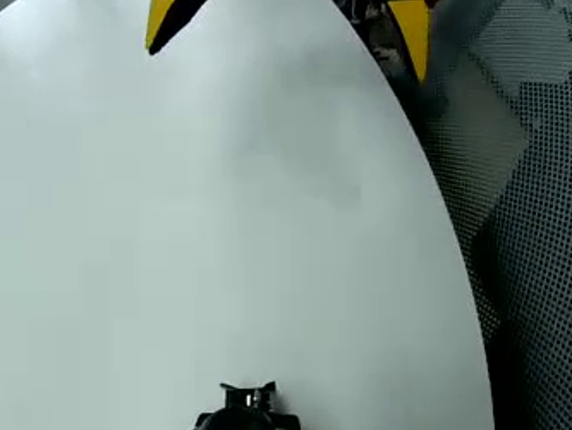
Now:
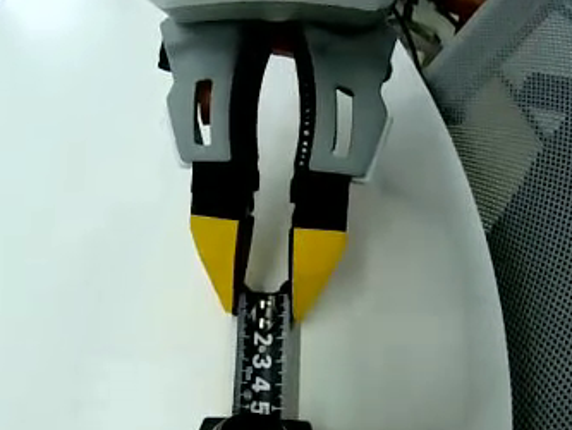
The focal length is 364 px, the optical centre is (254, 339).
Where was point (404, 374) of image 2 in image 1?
[379, 367]
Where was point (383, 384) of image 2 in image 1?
[359, 379]
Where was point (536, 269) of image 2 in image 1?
[510, 253]
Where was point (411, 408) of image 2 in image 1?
[388, 400]
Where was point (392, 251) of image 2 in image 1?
[361, 251]
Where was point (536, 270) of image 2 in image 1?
[510, 255]
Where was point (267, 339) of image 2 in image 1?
moved
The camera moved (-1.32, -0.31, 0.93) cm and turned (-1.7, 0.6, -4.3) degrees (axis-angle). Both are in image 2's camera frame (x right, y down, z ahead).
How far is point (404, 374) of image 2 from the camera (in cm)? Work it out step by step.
Same point in image 1: (379, 367)
Lens distortion: too large to triangulate
Depth by eye ≈ 16.3 cm
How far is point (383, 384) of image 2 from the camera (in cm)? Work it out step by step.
Same point in image 1: (359, 379)
Lens distortion: too large to triangulate
Depth by eye ≈ 16.3 cm
